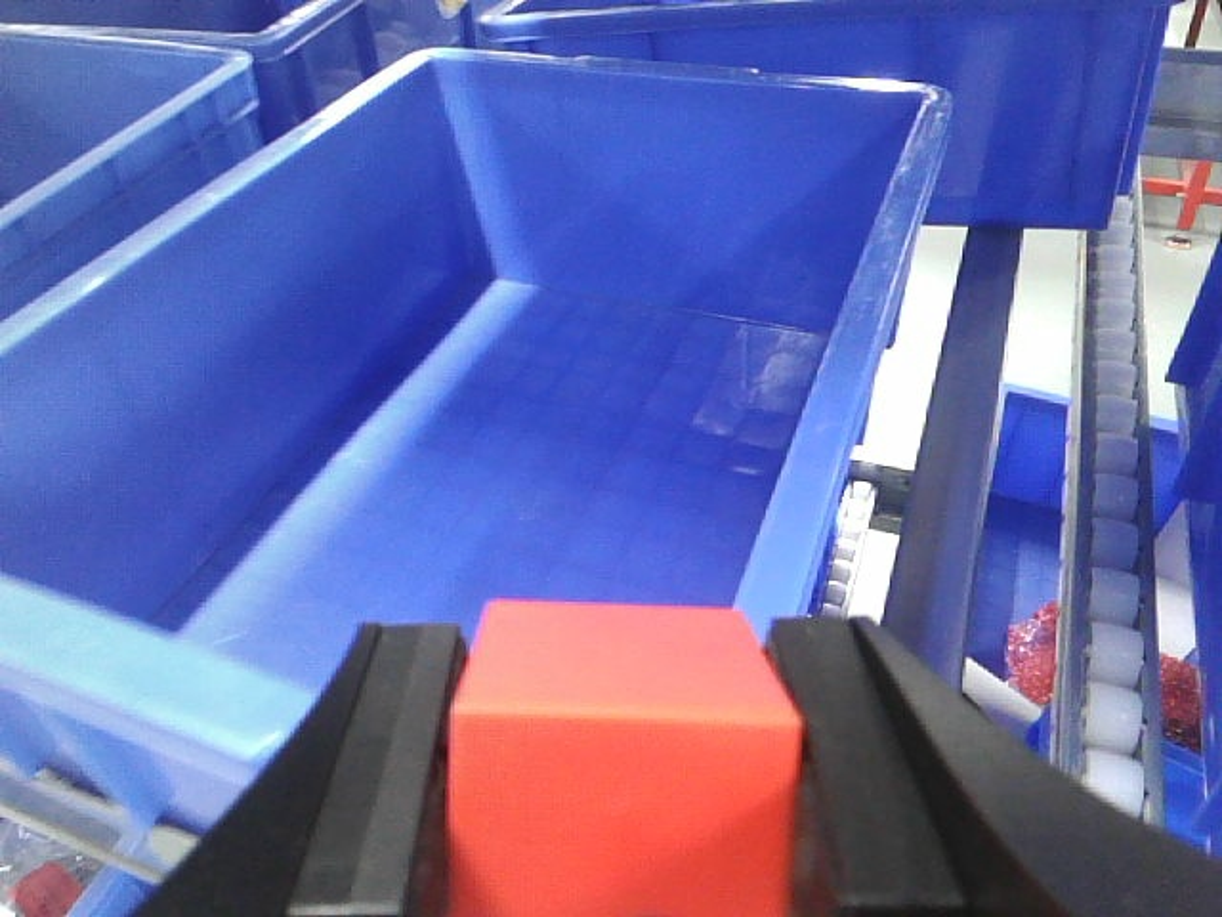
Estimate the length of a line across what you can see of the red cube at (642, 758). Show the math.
Physical size ≈ 3.4 cm
Edges: (449, 758), (800, 758)
Apparent size = 800 − 449 = 351 px
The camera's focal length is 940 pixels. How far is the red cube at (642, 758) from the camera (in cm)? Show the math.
Distance = focal length × physical size ÷ apparent size = 940 × 3.4 ÷ 351 = 9.1 cm
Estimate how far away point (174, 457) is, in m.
0.485
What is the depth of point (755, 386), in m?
0.603
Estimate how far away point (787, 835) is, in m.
0.094
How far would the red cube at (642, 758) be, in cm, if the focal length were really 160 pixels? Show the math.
Distance = focal length × physical size ÷ apparent size = 160 × 3.4 ÷ 351 = 1.5 cm
